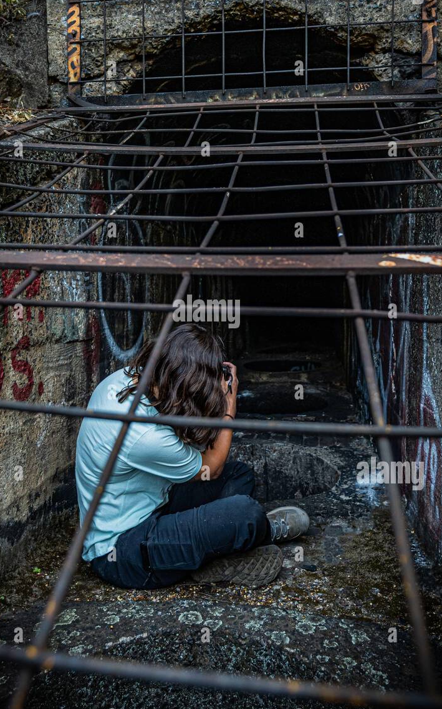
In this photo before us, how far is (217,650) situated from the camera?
2.45 m

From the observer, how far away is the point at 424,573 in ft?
9.96

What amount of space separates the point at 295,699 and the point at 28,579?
4.85ft

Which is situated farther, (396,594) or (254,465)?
(254,465)

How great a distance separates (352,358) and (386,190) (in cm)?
242

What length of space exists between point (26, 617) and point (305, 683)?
1.26 metres

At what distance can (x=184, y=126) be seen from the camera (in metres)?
5.17

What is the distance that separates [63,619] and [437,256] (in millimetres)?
2203

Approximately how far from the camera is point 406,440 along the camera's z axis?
3.83 metres

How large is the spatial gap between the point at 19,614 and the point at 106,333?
204cm

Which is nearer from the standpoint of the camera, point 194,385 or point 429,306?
point 194,385

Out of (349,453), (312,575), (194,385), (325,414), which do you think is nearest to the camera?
(194,385)

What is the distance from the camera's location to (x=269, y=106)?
3.79 m

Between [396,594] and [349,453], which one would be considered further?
[349,453]

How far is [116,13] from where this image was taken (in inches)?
171

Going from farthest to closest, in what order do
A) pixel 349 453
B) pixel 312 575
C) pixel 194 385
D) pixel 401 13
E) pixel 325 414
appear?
1. pixel 325 414
2. pixel 349 453
3. pixel 401 13
4. pixel 312 575
5. pixel 194 385

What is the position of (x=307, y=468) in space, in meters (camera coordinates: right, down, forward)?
(0.71, 0.93, 4.80)

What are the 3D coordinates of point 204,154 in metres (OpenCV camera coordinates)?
(-0.09, -1.01, 2.89)

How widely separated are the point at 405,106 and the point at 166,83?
1.91 metres

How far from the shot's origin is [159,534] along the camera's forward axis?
270 cm

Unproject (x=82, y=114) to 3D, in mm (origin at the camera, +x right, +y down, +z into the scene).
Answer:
(-973, -1689, 4019)

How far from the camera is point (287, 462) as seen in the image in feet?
15.9

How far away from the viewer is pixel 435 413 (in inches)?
123
